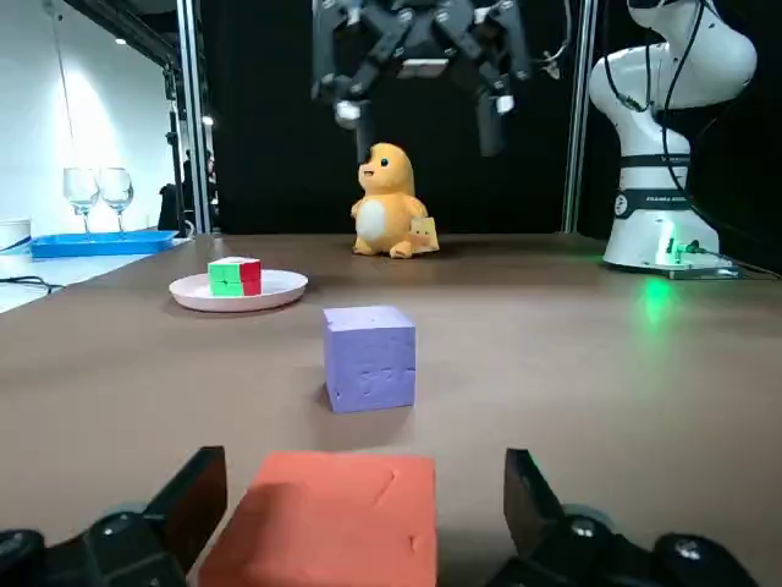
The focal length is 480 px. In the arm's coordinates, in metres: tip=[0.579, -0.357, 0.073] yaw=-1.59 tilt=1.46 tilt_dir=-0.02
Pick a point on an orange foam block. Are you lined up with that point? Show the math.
Orange foam block: pixel (324, 519)
Spot straight below the gripper: (368, 482)
Gap right in the picture ≈ -0.013 m
Gap up in the picture ≈ -0.019 m
Picture right, in the arm's axes = (cos(yaw), sin(yaw)) = (cos(-1.59), sin(-1.59)) = (-0.019, -1.000)
Picture up, in the arm's axes = (-sin(yaw), cos(yaw)) = (1.000, -0.019)
Move = gap right * picture right + gap up * picture up = -0.013 * (-0.019, -1.000) + (-0.019) * (1.000, -0.019) = (-0.019, 0.013) m
Goal = tip + move = (0.579, -0.357) + (-0.019, 0.013) = (0.560, -0.344) m
Distance to move = sqrt((-0.019)^2 + 0.013^2) = 0.023 m
Lined up (within 0.02 m)? 0.023 >= 0.02, so no
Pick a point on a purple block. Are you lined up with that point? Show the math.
Purple block: pixel (368, 341)
Spot straight below the gripper: (368, 482)
Gap right in the picture ≈ -0.012 m
Gap up in the picture ≈ 0.169 m
Picture right, in the arm's axes = (cos(yaw), sin(yaw)) = (cos(-1.59), sin(-1.59)) = (-0.019, -1.000)
Picture up, in the arm's axes = (-sin(yaw), cos(yaw)) = (1.000, -0.019)
Move = gap right * picture right + gap up * picture up = -0.012 * (-0.019, -1.000) + 0.169 * (1.000, -0.019) = (0.169, 0.009) m
Goal = tip + move = (0.579, -0.357) + (0.169, 0.009) = (0.748, -0.348) m
Distance to move = sqrt(0.169^2 + 0.009^2) = 0.169 m
Lined up (within 0.02 m)? 0.169 >= 0.02, so no
